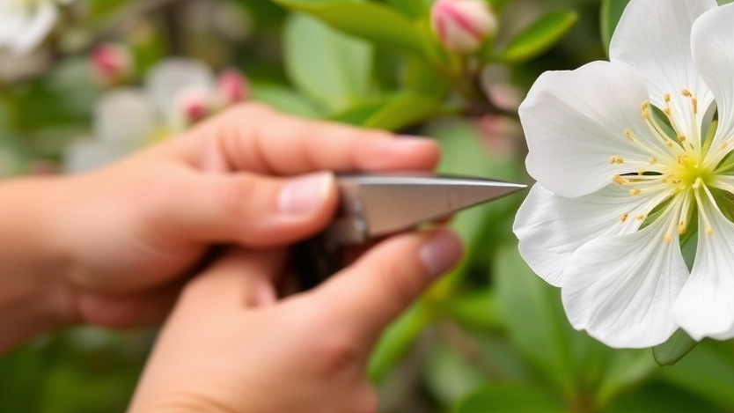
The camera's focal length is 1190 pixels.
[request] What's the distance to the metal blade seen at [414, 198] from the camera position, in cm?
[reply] 44.1 cm
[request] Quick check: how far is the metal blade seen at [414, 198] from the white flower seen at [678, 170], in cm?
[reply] 11.0 cm
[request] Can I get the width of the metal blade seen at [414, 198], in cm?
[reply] 1.8 cm
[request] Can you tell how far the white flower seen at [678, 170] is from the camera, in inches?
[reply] 14.6 in
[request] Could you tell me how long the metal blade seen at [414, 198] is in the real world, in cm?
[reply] 6.8 cm
